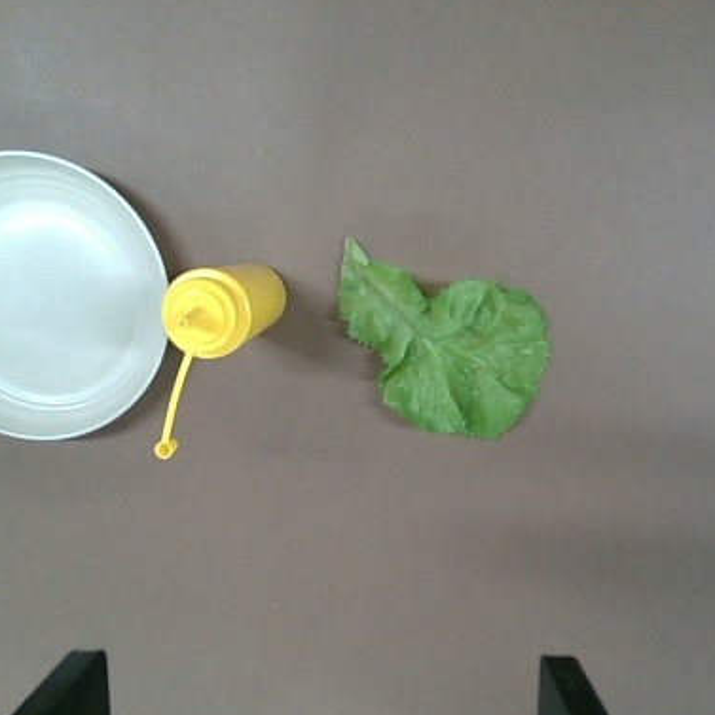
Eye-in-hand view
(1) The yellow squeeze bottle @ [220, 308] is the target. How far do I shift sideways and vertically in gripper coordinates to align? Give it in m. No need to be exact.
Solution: 0.07 metres left / 0.08 metres up
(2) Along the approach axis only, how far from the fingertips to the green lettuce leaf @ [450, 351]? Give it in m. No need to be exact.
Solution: 0.36 metres
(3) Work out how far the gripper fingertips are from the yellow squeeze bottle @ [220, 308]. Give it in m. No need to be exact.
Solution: 0.25 metres
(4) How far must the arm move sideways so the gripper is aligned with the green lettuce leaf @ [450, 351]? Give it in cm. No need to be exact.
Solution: 6 centimetres right
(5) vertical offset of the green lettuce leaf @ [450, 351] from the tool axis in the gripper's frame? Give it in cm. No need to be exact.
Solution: 6 centimetres up
